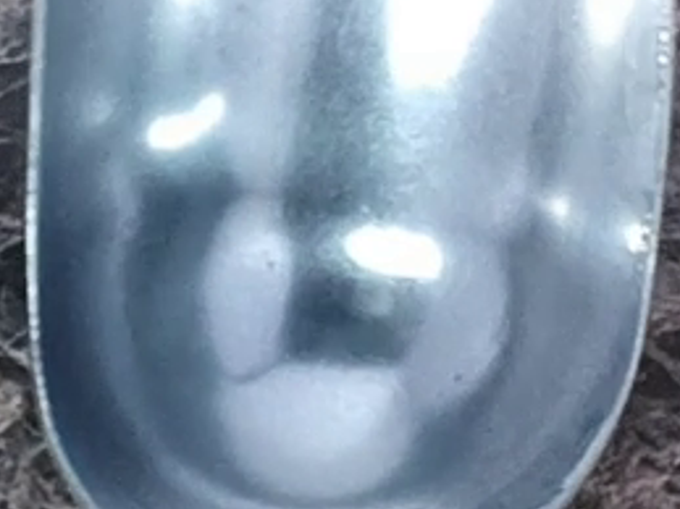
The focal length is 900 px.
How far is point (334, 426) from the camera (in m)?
0.104
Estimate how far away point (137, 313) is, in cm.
10.8
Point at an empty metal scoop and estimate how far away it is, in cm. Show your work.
Location: (353, 124)
Edge pixels: (27, 278), (652, 278)
Size in pixels = 652 - 27 = 625 px
Actual size: about 8.1 cm
Depth = focal length * actual size / size in pixels = 900 * 8.1 / 625 = 11.7 cm
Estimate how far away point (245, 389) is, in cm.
10.5
